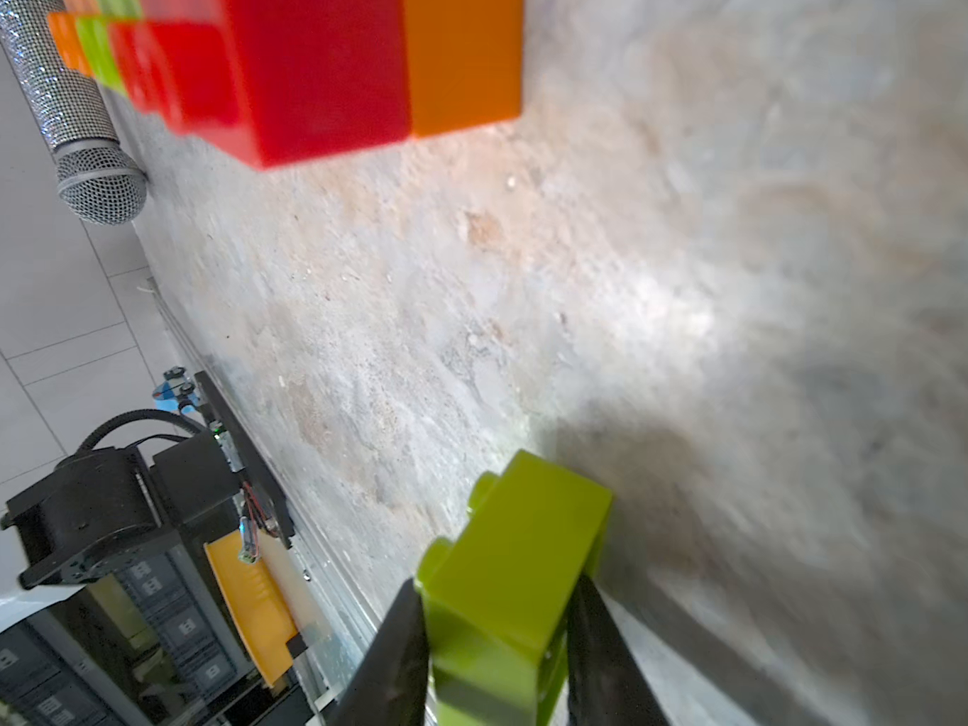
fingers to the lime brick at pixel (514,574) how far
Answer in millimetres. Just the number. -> 21
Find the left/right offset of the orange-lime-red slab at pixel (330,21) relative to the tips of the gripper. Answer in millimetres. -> left by 17
